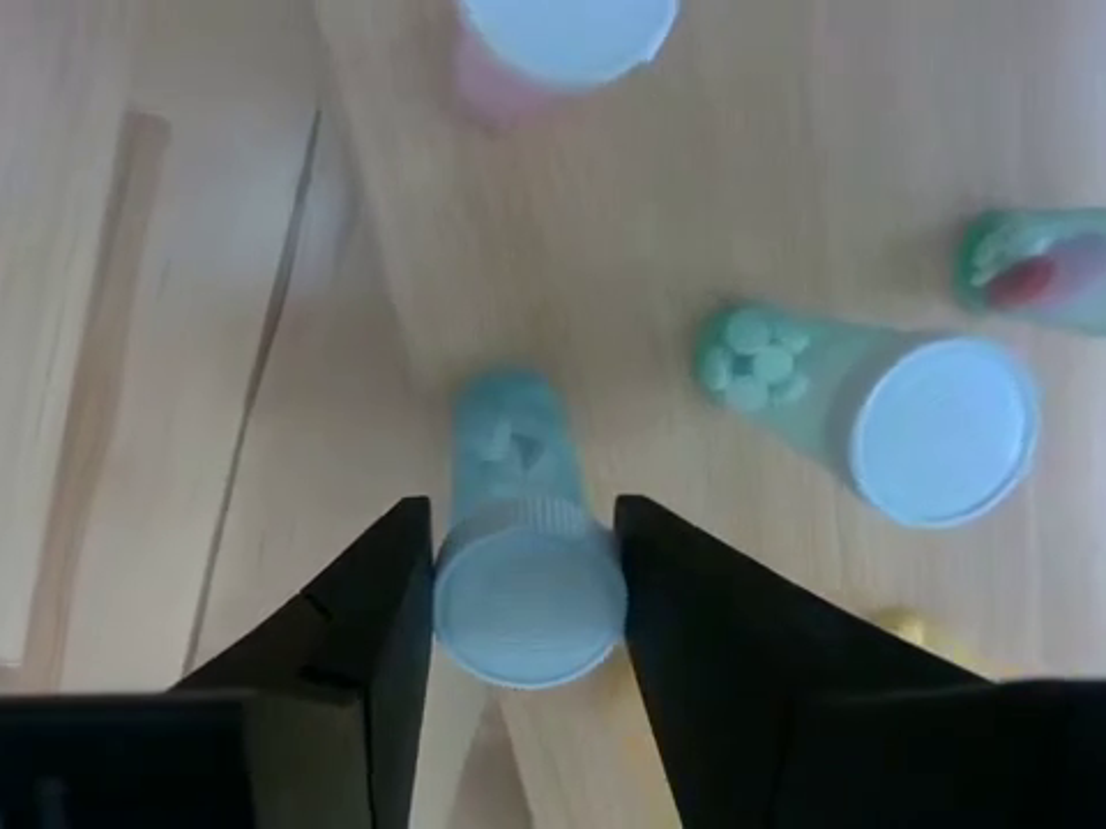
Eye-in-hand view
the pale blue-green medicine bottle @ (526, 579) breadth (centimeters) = 2
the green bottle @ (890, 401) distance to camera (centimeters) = 9
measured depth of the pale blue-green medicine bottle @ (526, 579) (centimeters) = 10
